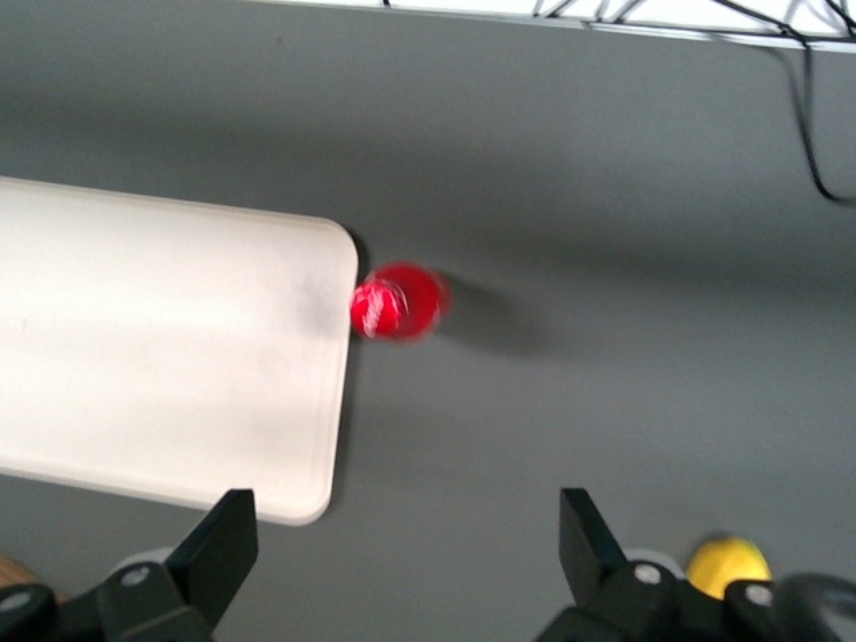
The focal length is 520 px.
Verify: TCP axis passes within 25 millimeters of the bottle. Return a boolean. False
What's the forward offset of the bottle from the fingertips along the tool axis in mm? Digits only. 133
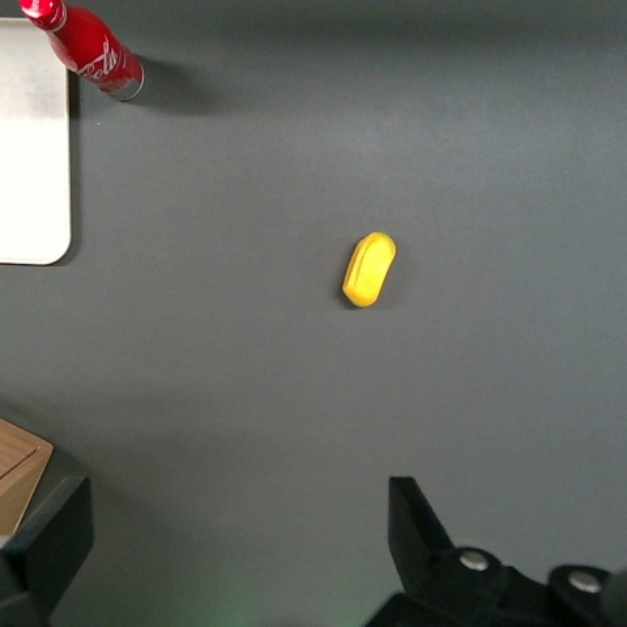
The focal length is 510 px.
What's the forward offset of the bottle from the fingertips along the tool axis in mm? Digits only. 304
